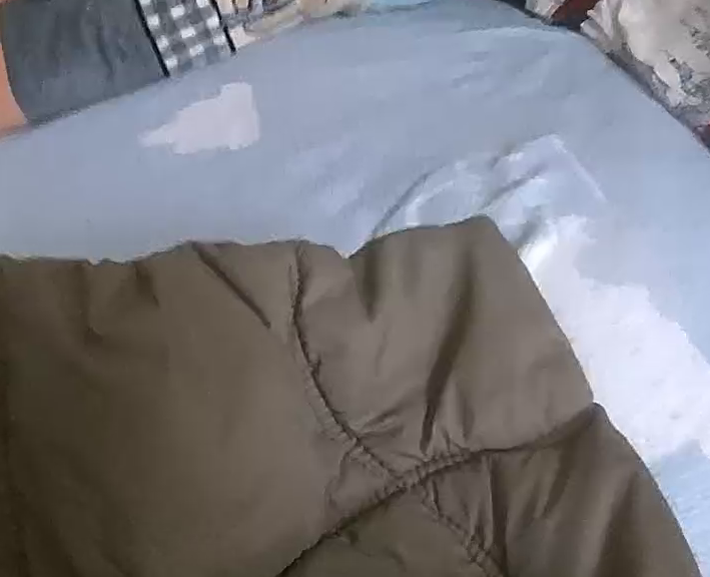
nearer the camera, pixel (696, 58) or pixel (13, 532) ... pixel (13, 532)
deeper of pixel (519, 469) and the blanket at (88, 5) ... blanket at (88, 5)
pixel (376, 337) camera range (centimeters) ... 13
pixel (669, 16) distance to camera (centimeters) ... 48
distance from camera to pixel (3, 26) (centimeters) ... 44
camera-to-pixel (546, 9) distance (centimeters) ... 56
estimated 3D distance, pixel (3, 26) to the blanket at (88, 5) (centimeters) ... 8
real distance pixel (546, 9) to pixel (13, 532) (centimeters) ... 62
